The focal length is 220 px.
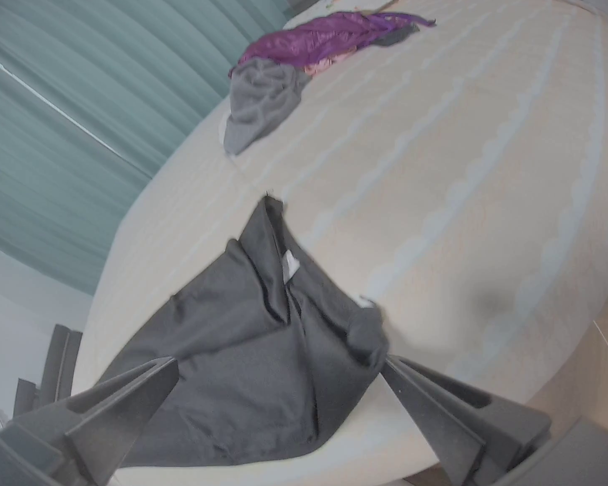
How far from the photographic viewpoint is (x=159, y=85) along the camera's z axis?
1.048m

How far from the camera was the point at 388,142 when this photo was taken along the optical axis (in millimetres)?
207

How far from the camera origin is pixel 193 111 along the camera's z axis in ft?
4.143

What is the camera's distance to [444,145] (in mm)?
169

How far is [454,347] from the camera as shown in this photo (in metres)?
0.104

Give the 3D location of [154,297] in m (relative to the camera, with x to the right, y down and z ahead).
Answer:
(-0.263, 0.095, 0.322)

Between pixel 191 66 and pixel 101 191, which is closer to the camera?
pixel 191 66

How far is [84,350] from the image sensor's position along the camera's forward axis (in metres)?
0.487

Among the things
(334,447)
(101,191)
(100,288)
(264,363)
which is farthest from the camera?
(101,191)

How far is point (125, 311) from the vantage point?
15.02 inches

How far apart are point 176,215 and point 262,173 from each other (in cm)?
27.9

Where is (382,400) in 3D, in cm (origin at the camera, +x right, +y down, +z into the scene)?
(4.9, 9.1, 10.8)

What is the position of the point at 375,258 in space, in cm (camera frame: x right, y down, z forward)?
(5.3, 1.1, 15.8)

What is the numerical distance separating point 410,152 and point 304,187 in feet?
0.377

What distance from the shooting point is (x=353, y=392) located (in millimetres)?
111

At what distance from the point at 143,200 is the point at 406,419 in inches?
51.47

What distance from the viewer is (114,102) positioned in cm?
95.4

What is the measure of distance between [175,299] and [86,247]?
2.161 meters

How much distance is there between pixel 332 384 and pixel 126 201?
197.5 centimetres

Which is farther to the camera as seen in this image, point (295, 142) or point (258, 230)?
point (295, 142)

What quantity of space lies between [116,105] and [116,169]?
1.567ft

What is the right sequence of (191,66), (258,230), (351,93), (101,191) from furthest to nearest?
(101,191) > (191,66) > (351,93) > (258,230)
